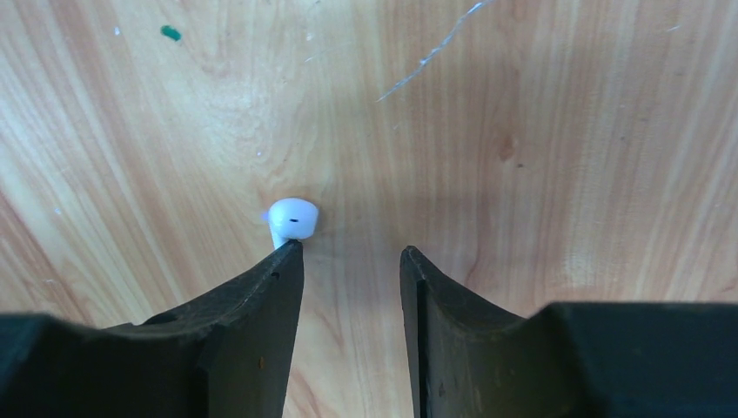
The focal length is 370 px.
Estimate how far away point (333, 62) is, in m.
0.120
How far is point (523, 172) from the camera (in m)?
0.136
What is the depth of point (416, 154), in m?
0.134
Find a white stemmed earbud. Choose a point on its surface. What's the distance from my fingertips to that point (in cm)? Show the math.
Where the fingertips would meet: pixel (350, 252), depth: about 14.9 cm
White stemmed earbud: pixel (293, 212), depth: about 14.3 cm
Ahead = object depth - fingertip depth = 14.3 - 14.9 = -0.6 cm
Right of the fingertips: about -2.1 cm
Down from the fingertips: about -1.6 cm
Distance = sqrt(ahead^2 + right^2 + down^2) = sqrt((-0.6)^2 + (-2.1)^2 + (-1.6)^2) = 2.7 cm
